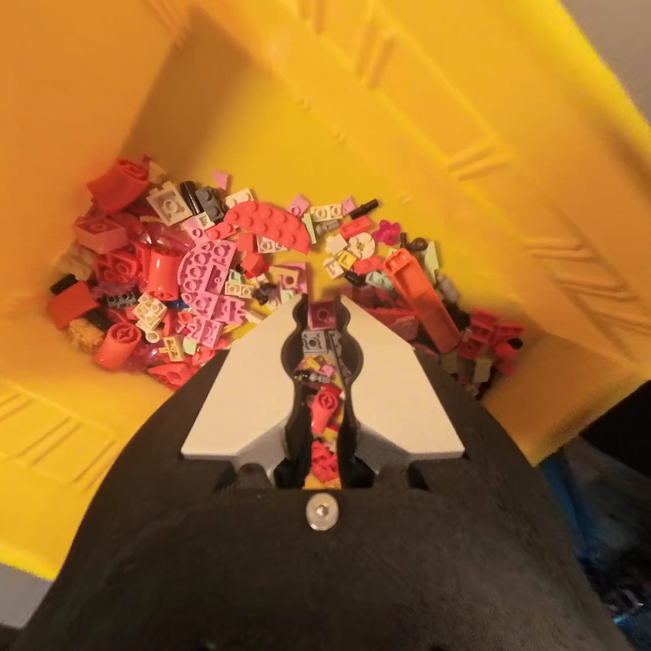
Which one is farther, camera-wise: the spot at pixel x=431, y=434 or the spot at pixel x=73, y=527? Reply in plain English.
That would be the spot at pixel x=73, y=527.
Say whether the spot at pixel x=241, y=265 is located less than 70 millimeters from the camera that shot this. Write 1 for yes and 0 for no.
0
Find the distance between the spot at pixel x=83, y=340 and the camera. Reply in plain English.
Somewhere near 155 millimeters.
